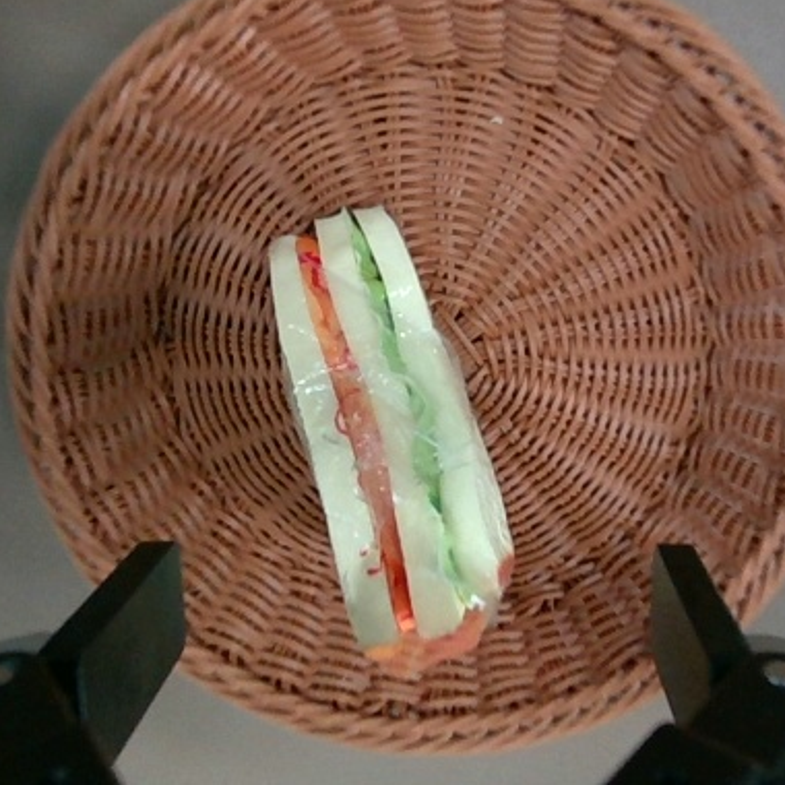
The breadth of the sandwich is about 50 mm.
